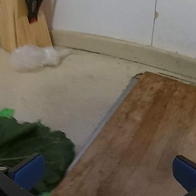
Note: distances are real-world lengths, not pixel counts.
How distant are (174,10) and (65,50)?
0.258 m

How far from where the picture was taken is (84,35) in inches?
18.94

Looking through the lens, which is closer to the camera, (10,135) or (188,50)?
(10,135)

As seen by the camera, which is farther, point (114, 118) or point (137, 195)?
point (114, 118)

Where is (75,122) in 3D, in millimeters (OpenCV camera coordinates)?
(-34, 37, 306)

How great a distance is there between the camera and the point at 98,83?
38.4 cm

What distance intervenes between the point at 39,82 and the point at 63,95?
7.4cm

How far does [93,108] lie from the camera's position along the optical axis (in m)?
0.331

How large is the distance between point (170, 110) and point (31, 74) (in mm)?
298

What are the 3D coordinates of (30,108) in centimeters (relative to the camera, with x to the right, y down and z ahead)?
(-11.9, 1.7, 33.7)

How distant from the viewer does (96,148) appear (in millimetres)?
237

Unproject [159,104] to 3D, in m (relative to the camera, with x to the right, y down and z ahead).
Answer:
(0.093, 0.009, 0.294)

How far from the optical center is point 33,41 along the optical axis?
0.464 m

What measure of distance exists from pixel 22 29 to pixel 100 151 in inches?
13.99

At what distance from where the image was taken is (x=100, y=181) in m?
0.201

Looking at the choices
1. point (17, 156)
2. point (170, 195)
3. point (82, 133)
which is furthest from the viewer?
point (82, 133)

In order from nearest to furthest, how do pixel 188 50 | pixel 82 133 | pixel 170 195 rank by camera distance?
pixel 170 195
pixel 82 133
pixel 188 50

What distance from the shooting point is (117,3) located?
40.3cm

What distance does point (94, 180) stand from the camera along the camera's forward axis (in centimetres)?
20.3

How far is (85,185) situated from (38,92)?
8.81 inches

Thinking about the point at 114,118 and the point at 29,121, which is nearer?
the point at 114,118

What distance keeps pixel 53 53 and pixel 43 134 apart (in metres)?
0.212

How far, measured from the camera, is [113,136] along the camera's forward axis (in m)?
0.250
